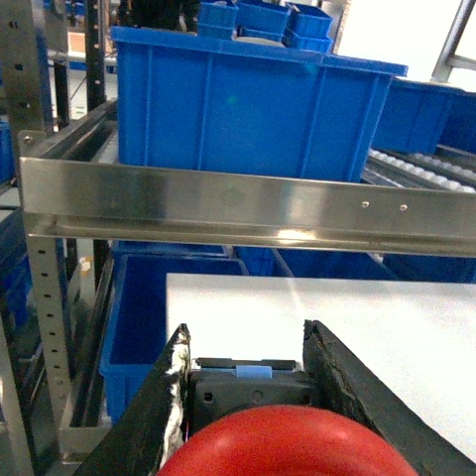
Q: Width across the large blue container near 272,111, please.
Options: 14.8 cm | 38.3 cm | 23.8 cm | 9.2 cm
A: 14.8 cm
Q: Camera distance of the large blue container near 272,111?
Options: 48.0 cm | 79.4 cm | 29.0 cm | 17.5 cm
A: 48.0 cm
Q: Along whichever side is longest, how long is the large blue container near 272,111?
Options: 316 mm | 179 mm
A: 316 mm
